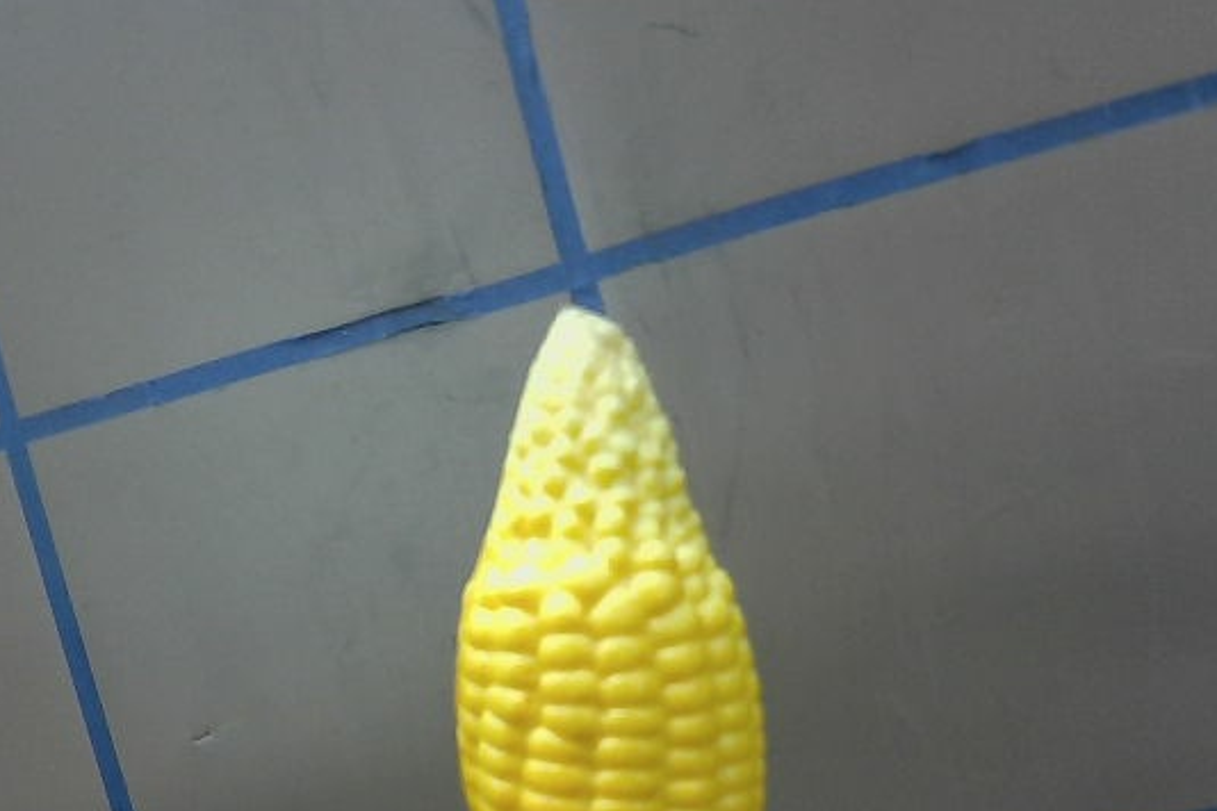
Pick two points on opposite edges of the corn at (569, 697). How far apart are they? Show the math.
True span ≈ 3.9 cm
Edge pixels: (456, 697), (760, 697)
Span in the image = 760 − 456 = 304 px
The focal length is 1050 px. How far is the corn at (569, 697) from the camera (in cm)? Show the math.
Depth = focal length × true span / span in the image = 1050 × 3.9 / 304 = 13.5 cm
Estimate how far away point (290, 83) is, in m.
0.39
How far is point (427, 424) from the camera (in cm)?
39.2
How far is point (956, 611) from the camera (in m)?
0.37
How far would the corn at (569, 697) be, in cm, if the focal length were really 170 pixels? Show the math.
Depth = focal length × true span / span in the image = 170 × 3.9 / 304 = 2.2 cm
